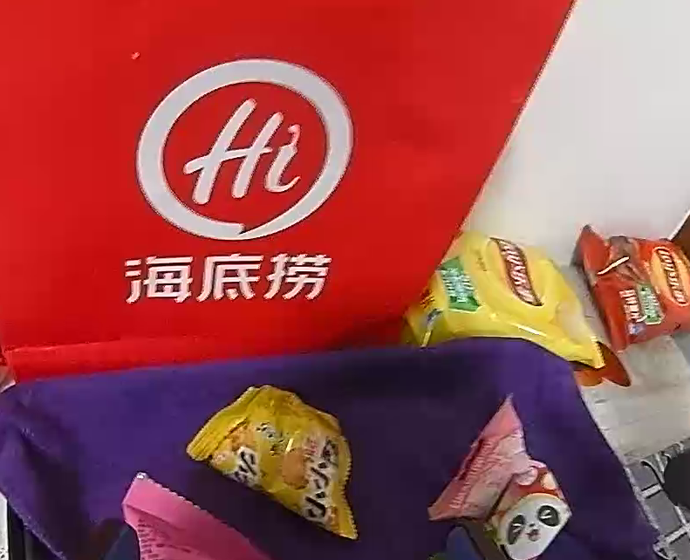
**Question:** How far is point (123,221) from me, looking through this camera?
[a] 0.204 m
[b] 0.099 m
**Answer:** a

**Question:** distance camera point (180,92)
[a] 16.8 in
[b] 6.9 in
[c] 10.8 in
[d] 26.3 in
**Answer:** b

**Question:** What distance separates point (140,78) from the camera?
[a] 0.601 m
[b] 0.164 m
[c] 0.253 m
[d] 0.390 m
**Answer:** b

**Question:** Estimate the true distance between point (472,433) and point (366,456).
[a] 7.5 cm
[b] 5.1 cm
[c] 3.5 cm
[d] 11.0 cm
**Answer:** a

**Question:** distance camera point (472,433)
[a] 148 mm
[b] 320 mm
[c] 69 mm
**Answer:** b

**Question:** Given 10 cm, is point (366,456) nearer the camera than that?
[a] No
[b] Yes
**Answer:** a

